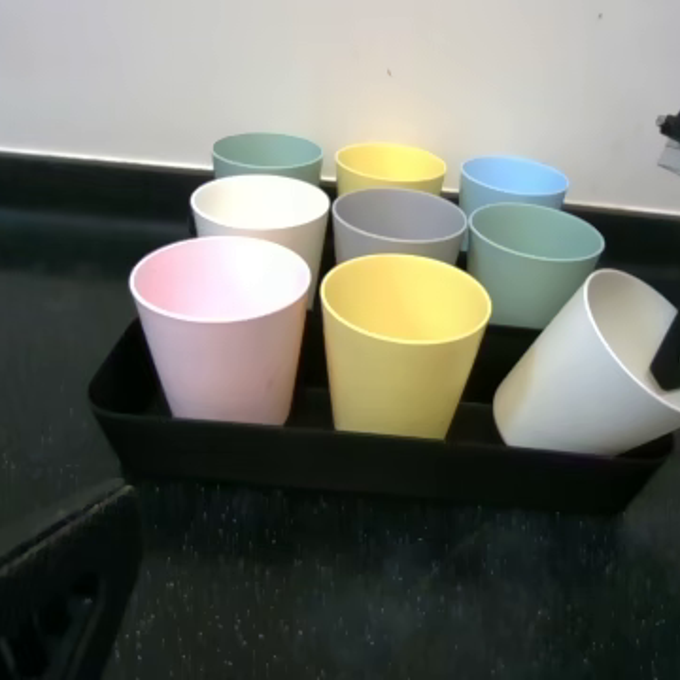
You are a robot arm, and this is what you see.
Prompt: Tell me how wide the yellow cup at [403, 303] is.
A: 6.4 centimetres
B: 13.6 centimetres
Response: A

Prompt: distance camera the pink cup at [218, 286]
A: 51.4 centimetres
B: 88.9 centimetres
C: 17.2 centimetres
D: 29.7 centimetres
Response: D

